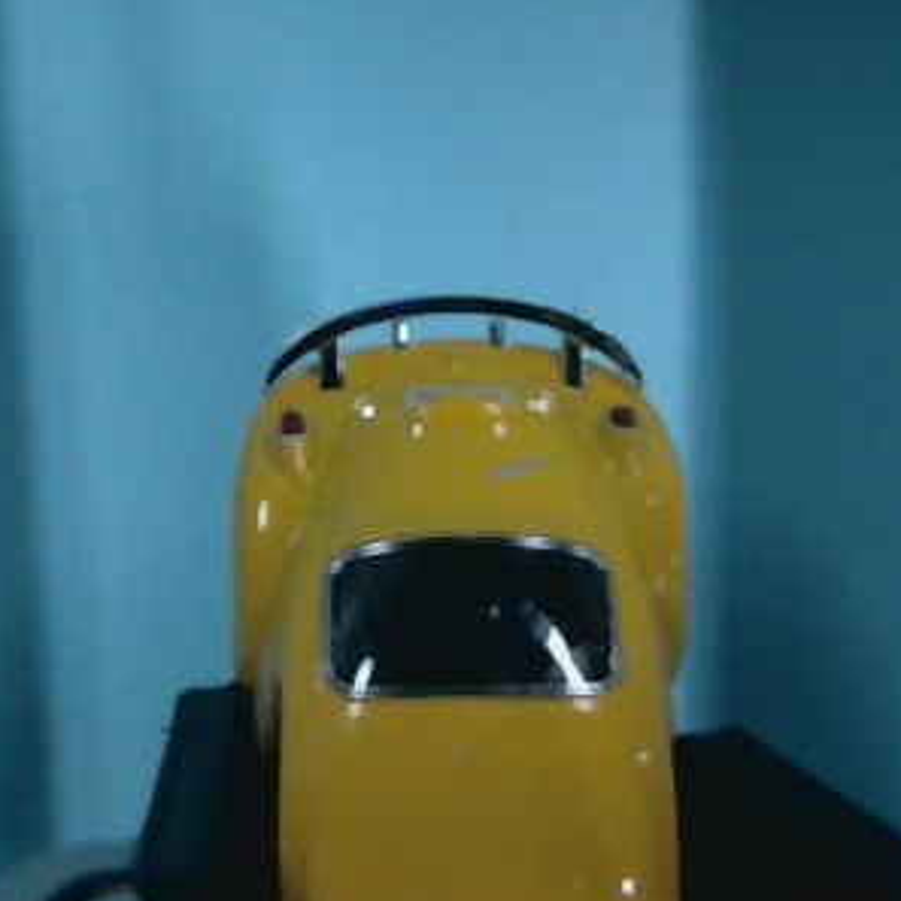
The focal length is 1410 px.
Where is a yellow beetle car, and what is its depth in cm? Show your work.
Location: (459, 502)
Edges: (238, 641), (684, 641)
Apparent span = 684 − 238 = 446 px
Physical span ≈ 4.7 cm
Distance from the camera = focal length × physical span ÷ apparent span = 1410 × 4.7 ÷ 446 = 14.9 cm
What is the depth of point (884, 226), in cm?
21.2
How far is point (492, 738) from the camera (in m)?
0.124
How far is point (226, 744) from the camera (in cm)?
14.1
